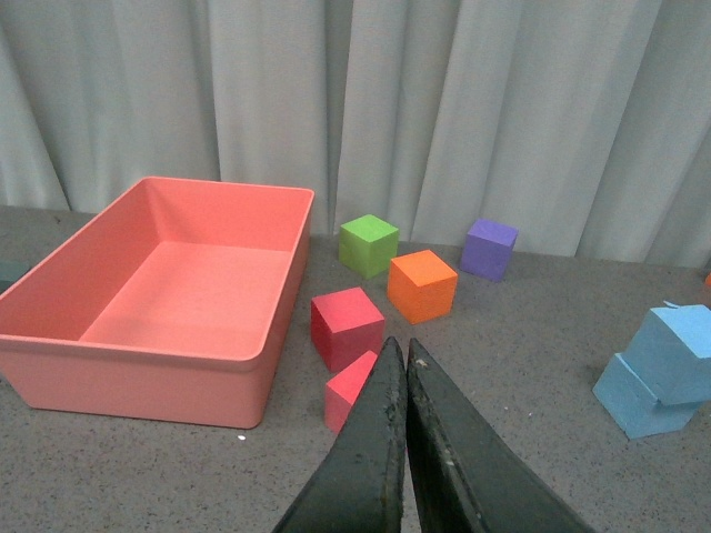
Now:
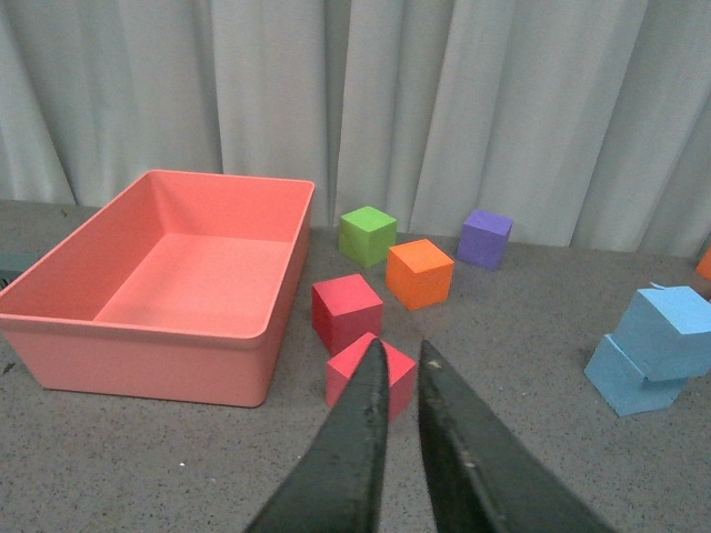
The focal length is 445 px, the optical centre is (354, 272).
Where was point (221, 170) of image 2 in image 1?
[218, 177]
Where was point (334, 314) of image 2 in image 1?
[334, 331]
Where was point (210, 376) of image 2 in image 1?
[204, 398]
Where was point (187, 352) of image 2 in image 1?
[179, 373]
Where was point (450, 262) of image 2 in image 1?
[453, 275]
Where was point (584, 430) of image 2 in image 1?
[594, 454]
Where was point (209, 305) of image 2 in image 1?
[204, 318]
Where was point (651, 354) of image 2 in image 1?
[665, 377]
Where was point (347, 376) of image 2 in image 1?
[347, 397]
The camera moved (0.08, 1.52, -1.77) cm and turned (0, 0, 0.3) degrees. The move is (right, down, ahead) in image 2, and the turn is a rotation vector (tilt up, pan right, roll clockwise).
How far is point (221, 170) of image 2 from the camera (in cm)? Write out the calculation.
In image 1: (218, 177)
Lens distortion: small
With the camera's turn undone = (218, 177) rotated by (0, 0, -0.3) degrees = (218, 178)
Parallax in y = 178 - 170 = 8 px, too small to triangulate
Depth: about 72.5 cm
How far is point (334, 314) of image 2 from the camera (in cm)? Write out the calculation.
In image 1: (334, 331)
Lens distortion: small
With the camera's turn undone = (334, 331) rotated by (0, 0, -0.3) degrees = (334, 331)
Parallax in y = 331 - 314 = 17 px
Pixels from centre = 331 - 272 = 59 px
Depth = (focal length * move down - pixels from centre * move ahead) / parallax = (445 * 1.52 - 59 * (-1.77)) / 17 = (676.4 - (-104.43)) / 17 = 780.83 / 17 = 45.9 cm
